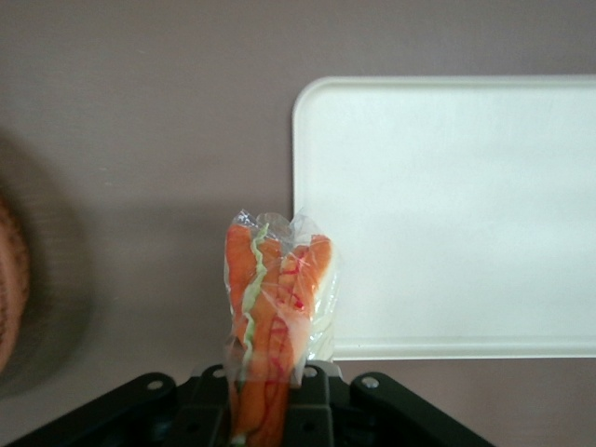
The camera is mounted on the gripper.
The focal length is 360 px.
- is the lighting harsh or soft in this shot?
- The lighting is fairly soft and a bit dim.
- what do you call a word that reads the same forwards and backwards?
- a palindrome
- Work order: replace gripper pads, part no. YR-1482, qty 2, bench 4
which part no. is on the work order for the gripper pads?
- YR-1482
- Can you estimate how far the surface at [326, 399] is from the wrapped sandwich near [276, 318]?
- Approx. 0.035 m
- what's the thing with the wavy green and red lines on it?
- a hot dog or sandwich in clear plastic
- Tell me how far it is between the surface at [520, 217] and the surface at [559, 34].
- Approx. 0.161 m
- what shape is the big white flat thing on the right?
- It looks like a rectangle with rounded corners.
